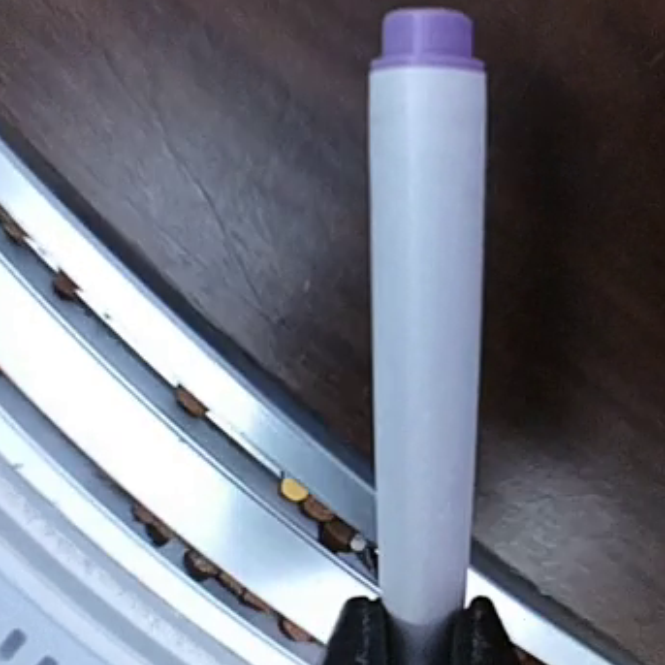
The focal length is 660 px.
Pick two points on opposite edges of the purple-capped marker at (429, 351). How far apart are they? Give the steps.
Actual size ≈ 1.2 cm
Edge pixels: (373, 351), (479, 351)
Size in pixels = 479 − 373 = 106 px
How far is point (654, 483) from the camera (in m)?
0.130
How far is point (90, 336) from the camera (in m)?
0.129
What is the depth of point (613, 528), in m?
0.132
